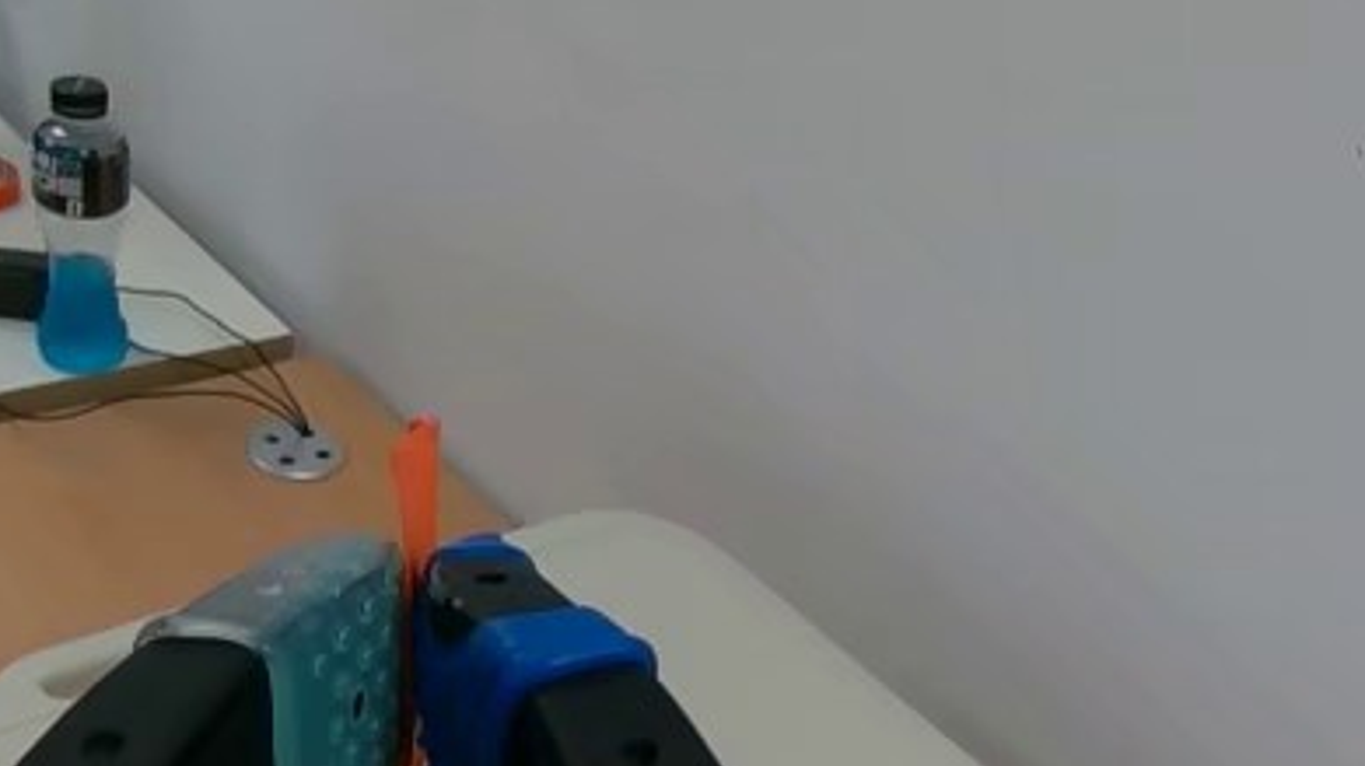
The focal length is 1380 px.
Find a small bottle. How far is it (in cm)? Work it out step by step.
Location: (78, 148)
Endpoints: (80, 78), (80, 372)
Apparent size = 372 - 78 = 294 px
Actual size ~ 22.5 cm
Depth = focal length * actual size / apparent size = 1380 * 22.5 / 294 = 105.6 cm
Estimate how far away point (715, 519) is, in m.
0.882
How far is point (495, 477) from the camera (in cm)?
104.6
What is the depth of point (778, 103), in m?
0.746
